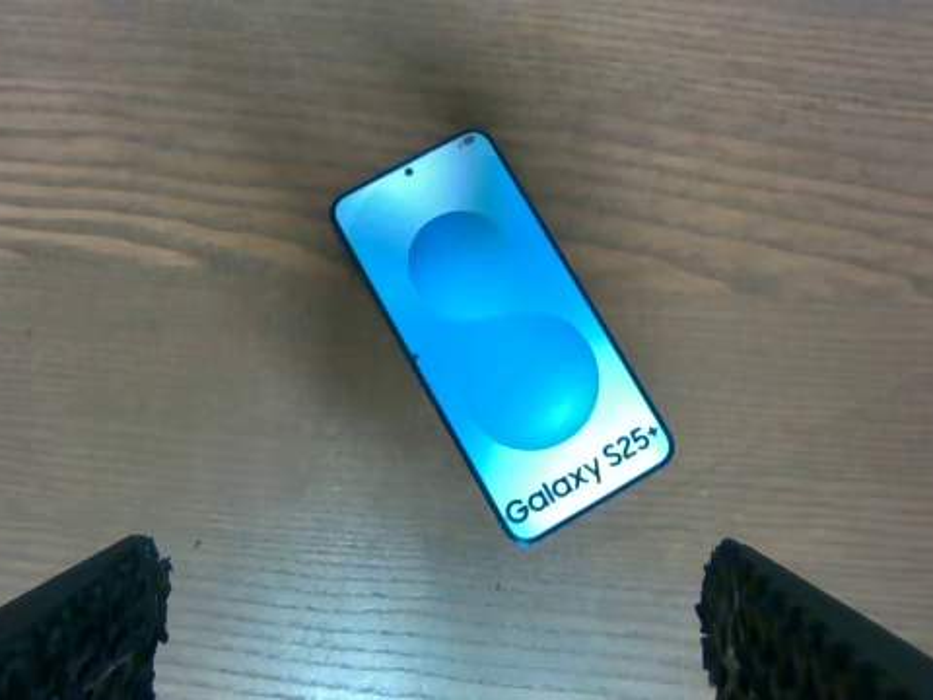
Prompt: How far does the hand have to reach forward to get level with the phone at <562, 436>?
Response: 13.7 cm.

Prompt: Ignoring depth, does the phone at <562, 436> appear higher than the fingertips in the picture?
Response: Yes.

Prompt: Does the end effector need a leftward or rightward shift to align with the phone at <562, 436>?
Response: Right.

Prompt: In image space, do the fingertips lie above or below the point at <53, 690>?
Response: Above.

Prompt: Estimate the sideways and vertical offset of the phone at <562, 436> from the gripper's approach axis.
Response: 4.9 cm right, 6.7 cm down.

